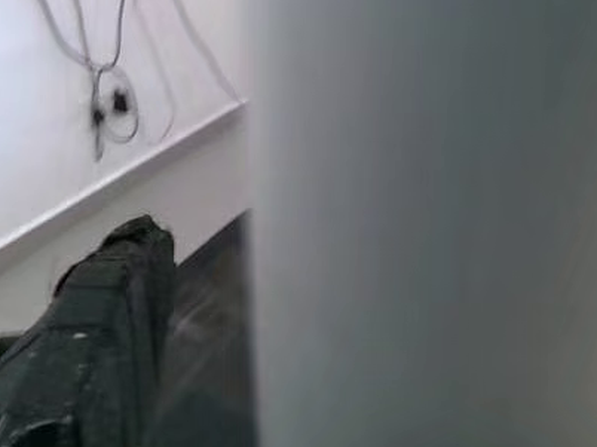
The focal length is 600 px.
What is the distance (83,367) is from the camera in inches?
2.60

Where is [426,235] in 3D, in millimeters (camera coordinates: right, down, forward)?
(12, 1, 56)

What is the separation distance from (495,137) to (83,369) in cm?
4.8

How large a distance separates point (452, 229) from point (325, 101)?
16mm

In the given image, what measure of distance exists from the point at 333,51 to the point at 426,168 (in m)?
0.013

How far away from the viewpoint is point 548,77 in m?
0.048

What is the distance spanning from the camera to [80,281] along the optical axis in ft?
0.266

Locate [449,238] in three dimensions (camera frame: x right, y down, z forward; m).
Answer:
(0.014, 0.001, 0.056)

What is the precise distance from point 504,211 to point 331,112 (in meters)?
0.017

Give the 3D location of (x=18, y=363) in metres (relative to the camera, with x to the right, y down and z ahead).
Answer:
(-0.031, 0.016, 0.068)

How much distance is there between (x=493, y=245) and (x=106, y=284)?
0.049 meters

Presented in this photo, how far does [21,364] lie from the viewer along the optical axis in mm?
67

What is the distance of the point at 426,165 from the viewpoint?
0.176 ft

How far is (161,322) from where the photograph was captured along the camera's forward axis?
96mm

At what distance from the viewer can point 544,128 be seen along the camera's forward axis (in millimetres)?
50

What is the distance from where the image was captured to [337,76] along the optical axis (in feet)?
0.172

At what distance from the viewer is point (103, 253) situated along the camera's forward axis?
9.0 cm
